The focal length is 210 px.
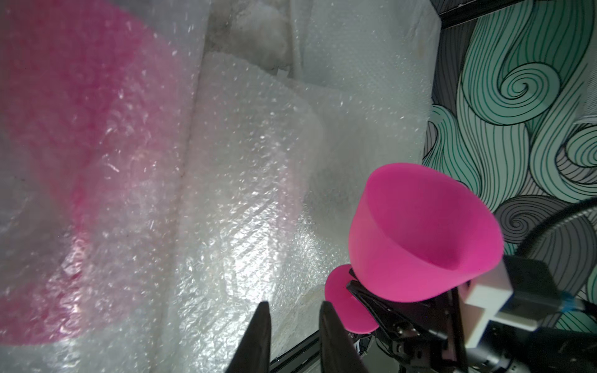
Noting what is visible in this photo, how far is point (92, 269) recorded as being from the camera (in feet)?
0.38

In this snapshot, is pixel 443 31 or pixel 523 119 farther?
pixel 443 31

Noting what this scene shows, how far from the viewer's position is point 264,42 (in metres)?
0.24

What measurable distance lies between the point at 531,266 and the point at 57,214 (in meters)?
0.30

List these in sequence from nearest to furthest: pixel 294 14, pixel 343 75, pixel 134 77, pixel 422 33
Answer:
pixel 134 77, pixel 294 14, pixel 343 75, pixel 422 33

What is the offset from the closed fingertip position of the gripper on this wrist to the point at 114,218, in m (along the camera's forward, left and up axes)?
(0.023, 0.102, 0.035)

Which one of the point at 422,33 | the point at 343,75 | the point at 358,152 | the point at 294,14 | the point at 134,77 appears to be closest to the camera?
the point at 134,77

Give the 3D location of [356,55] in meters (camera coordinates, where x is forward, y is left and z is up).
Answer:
(0.352, -0.104, 0.211)

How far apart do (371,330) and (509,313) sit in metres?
0.13

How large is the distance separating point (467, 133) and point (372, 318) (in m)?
0.64

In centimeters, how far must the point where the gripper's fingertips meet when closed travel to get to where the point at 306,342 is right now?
33.4

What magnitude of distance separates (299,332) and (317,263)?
110mm

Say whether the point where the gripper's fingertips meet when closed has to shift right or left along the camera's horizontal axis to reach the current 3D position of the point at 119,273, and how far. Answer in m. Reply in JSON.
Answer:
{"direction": "left", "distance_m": 0.103}

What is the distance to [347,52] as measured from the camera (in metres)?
0.34

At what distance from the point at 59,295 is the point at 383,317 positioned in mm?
262

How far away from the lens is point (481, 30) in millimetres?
589

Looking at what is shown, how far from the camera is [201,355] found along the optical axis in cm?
23.6

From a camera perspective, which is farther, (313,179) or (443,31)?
(443,31)

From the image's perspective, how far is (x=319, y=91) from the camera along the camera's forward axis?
1.003ft

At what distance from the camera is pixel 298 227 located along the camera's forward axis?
1.033 feet

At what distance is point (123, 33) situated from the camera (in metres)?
0.11

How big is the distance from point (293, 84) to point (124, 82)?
202 millimetres

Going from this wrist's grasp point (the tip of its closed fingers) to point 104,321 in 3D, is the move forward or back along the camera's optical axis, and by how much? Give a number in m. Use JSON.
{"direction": "forward", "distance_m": 0.025}

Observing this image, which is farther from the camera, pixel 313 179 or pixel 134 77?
pixel 313 179

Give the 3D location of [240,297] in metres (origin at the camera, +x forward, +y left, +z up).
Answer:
(0.260, 0.067, -0.127)

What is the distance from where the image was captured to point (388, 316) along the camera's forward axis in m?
0.23

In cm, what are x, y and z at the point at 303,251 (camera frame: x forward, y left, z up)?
(33.1, -1.4, -9.3)
